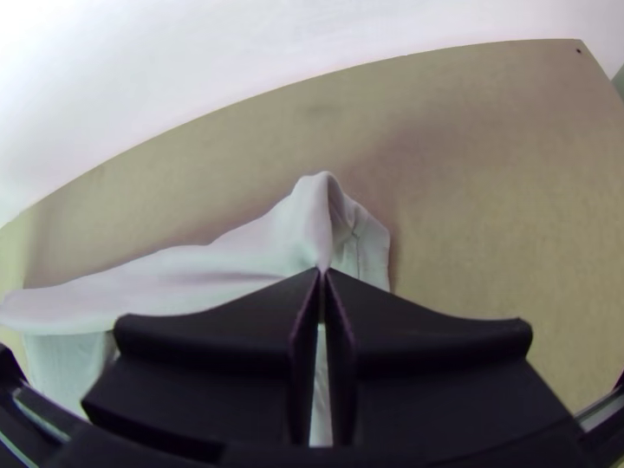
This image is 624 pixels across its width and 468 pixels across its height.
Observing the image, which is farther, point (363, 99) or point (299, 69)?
point (299, 69)

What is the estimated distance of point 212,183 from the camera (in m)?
0.248

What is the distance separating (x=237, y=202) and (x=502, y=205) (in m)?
0.203

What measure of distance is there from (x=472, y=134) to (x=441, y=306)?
0.129m

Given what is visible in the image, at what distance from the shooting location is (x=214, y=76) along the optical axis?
9.94 inches

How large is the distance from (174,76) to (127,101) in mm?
68

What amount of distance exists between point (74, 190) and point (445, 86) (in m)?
0.476

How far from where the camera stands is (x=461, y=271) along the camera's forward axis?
0.179 meters

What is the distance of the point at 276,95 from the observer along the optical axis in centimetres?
24.9

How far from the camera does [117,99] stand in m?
0.247

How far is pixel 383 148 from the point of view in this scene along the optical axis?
211mm

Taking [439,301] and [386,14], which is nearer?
[439,301]

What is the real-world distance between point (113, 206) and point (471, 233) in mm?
350

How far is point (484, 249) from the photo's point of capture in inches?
6.98

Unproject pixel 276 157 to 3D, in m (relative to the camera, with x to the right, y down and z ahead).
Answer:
(-0.029, -0.062, 0.235)

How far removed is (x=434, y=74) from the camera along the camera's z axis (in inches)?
8.27

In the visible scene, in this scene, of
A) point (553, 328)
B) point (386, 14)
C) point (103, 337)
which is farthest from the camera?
point (103, 337)

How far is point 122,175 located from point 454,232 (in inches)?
13.40

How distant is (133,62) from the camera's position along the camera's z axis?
21.0cm

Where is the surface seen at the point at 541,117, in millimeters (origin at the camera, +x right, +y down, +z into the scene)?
(189, -90, 177)

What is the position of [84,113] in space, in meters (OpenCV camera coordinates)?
(-0.266, -0.128, 0.248)

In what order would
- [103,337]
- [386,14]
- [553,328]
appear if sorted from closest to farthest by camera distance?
[553,328] → [386,14] → [103,337]

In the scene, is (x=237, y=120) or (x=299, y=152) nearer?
(x=299, y=152)
